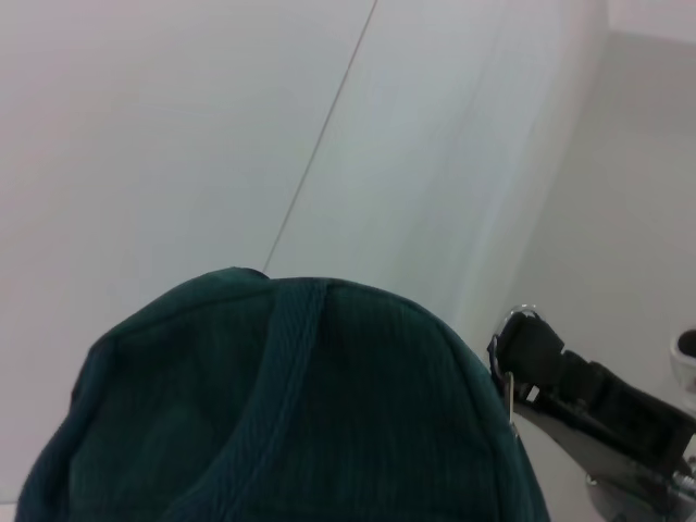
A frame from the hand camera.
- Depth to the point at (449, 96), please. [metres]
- 0.897 m
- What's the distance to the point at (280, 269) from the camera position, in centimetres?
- 69.6 cm
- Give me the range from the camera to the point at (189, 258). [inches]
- 22.5 in
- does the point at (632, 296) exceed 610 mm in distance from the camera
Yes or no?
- yes
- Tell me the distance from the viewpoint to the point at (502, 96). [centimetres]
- 106.0 cm
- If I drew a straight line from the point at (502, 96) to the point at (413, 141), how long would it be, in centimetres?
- 28.6 cm
